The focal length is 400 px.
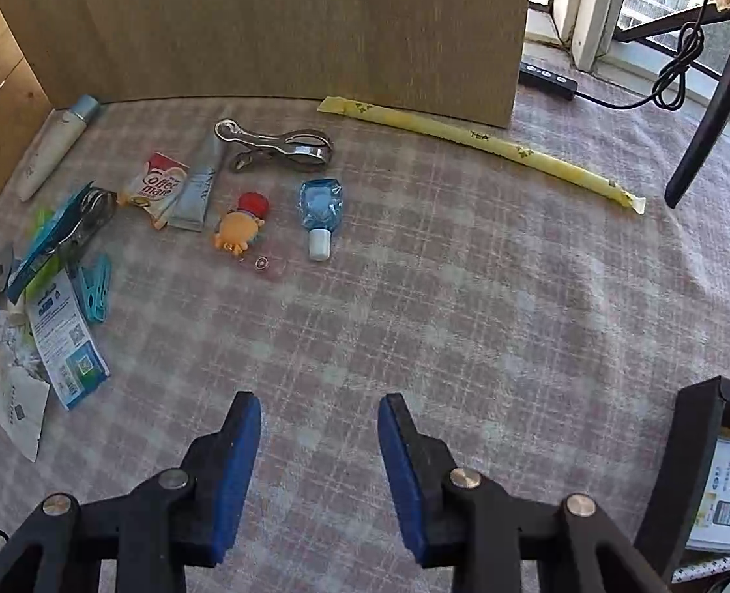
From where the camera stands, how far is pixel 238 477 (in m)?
0.080

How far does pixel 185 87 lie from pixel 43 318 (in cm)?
24.2

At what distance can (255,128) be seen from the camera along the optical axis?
29.3cm

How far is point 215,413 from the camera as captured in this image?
22.2 cm

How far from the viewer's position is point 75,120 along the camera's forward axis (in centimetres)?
31.5

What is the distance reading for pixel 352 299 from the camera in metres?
0.236

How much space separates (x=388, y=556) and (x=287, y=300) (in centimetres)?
16.2

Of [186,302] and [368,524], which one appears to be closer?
[368,524]

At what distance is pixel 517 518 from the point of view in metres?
0.070

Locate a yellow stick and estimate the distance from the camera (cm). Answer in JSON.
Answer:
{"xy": [480, 145], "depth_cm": 25.3}

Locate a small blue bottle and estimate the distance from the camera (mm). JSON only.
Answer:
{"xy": [321, 210], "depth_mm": 244}

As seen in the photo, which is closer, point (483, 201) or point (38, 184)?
point (483, 201)

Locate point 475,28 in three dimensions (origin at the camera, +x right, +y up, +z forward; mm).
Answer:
(74, 167, 204)

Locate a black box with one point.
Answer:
[708,438]

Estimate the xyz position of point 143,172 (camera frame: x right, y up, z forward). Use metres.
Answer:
(-0.180, 0.104, 0.283)

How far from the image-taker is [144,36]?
26.0cm

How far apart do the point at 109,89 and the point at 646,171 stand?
510 mm

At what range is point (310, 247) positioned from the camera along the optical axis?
242 millimetres

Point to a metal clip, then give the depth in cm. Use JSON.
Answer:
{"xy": [281, 145], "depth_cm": 25.2}

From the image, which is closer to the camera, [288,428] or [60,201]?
[288,428]

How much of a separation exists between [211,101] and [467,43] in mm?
228
